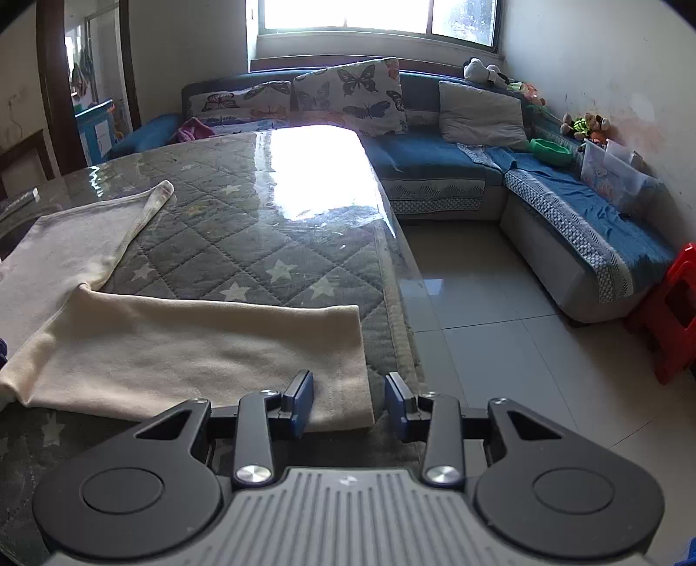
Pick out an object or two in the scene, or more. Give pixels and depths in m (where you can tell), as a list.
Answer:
- blue corner sofa (435,160): 1.372 m
- tiled floor (500,322): 1.119 m
- red plastic stool (671,314)
- window (370,17)
- grey pillow (483,116): 1.625 m
- green bowl (550,150): 1.391 m

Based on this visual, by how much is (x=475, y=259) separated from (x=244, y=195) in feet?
4.128

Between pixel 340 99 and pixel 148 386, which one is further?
pixel 340 99

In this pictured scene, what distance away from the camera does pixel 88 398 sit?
0.469 feet

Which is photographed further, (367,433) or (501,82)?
(501,82)

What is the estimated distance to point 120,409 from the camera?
5.23 inches

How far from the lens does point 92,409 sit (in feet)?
0.459

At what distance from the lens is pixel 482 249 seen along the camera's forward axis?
1.438 metres

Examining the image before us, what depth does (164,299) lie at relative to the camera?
200 mm

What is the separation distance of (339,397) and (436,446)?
79 mm

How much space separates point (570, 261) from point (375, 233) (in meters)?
1.139

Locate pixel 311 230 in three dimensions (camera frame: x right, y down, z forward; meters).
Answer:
(-0.033, -0.063, 0.286)

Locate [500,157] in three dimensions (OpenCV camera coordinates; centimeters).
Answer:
(80.3, -75.7, 145.4)

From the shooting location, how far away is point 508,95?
161.8cm

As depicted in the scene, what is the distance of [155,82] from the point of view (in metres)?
1.433

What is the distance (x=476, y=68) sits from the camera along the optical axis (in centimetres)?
161.0

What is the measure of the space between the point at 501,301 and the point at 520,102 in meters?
1.481
